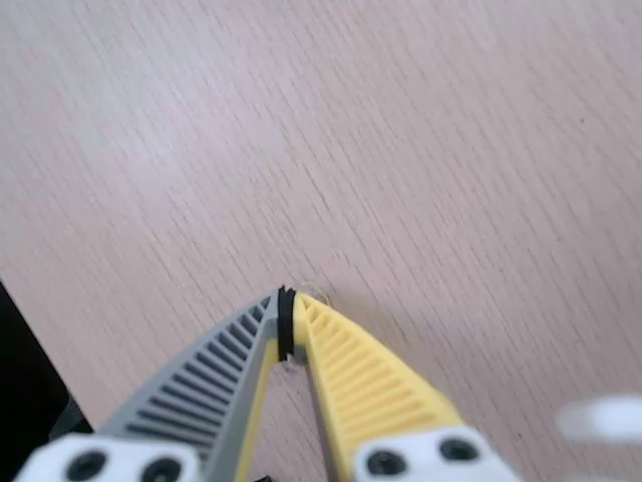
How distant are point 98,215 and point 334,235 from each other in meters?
0.073

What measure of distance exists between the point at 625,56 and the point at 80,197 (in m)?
0.159

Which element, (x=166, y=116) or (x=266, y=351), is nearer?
(x=266, y=351)

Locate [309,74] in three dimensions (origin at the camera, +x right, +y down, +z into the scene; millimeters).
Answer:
(0, -45, 129)

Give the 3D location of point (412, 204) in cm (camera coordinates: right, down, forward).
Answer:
(2.9, -0.9, 13.0)

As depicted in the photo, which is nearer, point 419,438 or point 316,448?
point 419,438

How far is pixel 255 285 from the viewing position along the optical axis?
0.456 feet

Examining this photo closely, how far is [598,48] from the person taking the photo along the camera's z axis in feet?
0.390

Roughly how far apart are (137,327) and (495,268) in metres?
0.110

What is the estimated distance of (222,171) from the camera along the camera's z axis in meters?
0.136

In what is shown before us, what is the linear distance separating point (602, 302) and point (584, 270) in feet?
0.034

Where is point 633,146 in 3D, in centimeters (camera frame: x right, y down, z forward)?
(8.6, -2.4, 12.1)

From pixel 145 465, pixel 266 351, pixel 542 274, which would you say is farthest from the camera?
pixel 542 274

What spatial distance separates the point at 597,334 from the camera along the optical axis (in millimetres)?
128

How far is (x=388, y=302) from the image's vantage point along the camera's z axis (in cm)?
13.4

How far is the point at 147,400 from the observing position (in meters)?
0.084

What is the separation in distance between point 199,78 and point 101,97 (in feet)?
0.100

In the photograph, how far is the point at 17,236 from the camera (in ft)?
0.479

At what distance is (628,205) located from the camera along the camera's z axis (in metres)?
0.123

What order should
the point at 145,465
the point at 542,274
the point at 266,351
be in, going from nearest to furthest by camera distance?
the point at 145,465
the point at 266,351
the point at 542,274

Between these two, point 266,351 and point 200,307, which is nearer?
point 266,351

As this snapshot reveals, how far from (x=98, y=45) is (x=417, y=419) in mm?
131

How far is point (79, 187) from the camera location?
0.464 feet
